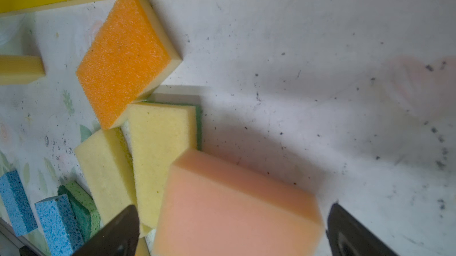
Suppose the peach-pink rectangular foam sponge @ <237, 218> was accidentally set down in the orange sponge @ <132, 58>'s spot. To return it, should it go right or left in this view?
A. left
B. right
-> B
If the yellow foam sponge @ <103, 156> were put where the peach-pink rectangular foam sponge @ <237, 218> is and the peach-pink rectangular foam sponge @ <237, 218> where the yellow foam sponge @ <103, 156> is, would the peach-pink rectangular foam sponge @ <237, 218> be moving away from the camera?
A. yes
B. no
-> A
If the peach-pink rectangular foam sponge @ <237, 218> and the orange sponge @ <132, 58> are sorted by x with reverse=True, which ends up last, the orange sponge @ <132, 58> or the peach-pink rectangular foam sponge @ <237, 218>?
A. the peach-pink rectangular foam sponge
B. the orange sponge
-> B
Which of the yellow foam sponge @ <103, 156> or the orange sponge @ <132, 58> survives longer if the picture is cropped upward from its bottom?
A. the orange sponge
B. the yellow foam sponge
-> A
